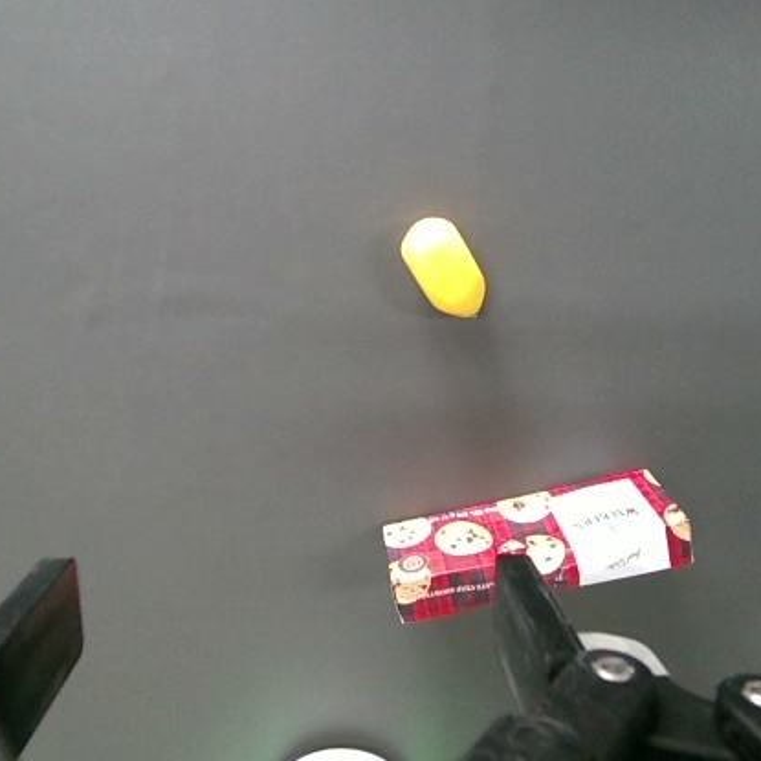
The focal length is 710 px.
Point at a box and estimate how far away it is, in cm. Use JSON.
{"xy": [604, 530], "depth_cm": 55.0}
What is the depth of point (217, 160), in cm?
56.0
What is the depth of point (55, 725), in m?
0.71
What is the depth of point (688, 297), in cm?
58.4
